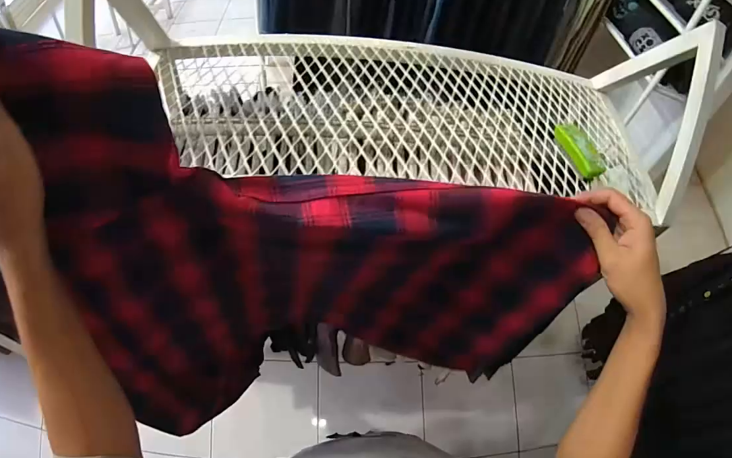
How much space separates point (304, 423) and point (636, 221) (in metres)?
1.370

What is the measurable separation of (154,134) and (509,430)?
1.638 meters

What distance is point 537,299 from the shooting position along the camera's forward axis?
1.614 feet

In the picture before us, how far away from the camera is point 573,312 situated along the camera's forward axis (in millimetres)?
1686

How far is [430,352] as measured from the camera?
2.233ft

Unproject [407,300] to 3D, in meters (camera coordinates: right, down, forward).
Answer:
(0.064, 0.110, 0.619)

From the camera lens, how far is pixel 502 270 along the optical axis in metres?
0.464

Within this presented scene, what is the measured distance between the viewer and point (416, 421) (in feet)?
4.611

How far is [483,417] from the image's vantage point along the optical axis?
1.451 meters

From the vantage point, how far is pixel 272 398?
1367 millimetres

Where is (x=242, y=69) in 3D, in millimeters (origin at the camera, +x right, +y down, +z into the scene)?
(-217, -290, 665)

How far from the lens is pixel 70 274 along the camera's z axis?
0.298m

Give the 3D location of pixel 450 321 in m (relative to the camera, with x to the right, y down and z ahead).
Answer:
(0.130, 0.139, 0.600)

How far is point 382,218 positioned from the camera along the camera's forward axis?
13.19 inches

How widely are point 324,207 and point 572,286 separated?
338 millimetres
